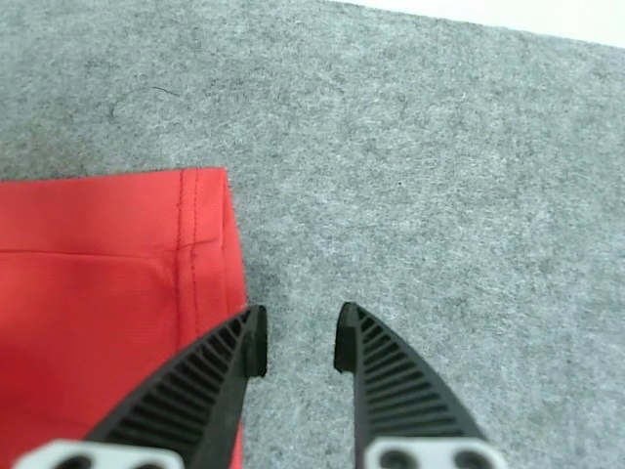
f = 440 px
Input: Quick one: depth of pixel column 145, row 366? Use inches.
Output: 5.7 inches
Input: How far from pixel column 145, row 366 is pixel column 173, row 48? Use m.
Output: 0.155 metres
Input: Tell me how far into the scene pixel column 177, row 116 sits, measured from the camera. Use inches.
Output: 8.1 inches
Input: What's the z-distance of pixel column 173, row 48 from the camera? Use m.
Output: 0.221 metres
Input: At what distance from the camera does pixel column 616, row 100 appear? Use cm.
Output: 23.5 centimetres
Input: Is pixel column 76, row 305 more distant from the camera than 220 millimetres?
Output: no
